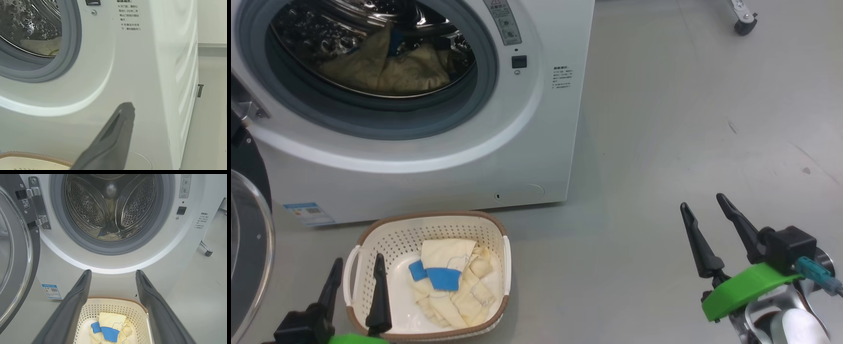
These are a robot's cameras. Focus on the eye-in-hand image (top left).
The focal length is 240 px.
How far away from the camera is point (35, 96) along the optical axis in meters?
0.553

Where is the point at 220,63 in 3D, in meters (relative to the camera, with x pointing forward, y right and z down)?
(0.933, 0.442, -0.090)

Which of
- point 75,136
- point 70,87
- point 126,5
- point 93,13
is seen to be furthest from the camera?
point 75,136

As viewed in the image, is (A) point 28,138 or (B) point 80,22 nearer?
(B) point 80,22

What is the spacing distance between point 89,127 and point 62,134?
83 millimetres

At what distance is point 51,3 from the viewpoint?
2.215 feet

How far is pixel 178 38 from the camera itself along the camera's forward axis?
0.443 m

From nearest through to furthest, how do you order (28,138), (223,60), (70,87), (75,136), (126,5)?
(126,5), (70,87), (75,136), (28,138), (223,60)

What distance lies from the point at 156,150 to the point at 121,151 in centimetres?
41.8

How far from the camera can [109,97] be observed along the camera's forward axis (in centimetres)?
44.1

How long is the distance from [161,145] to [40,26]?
16.66 inches

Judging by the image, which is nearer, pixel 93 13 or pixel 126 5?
pixel 126 5

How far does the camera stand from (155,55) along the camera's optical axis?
1.133 ft

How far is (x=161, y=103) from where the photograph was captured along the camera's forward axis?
40.1cm

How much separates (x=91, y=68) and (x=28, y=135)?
283mm

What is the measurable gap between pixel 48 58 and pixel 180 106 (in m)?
0.294

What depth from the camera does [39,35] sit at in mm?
645

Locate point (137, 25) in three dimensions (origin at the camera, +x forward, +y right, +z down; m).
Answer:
(0.327, 0.031, -0.081)

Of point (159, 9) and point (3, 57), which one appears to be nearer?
point (159, 9)

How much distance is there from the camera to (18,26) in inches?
24.67

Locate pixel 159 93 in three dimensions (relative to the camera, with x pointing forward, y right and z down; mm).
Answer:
(387, 74, 15)

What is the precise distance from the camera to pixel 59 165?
548mm

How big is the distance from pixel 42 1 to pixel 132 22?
41.6 cm
